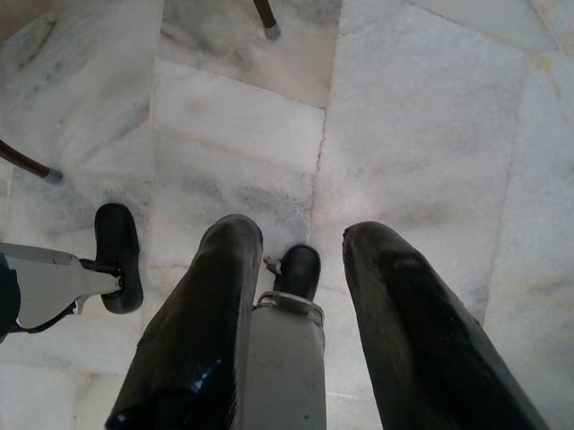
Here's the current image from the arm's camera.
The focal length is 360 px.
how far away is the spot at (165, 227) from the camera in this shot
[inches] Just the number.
25.6

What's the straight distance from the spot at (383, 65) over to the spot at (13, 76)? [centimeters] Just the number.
66.1

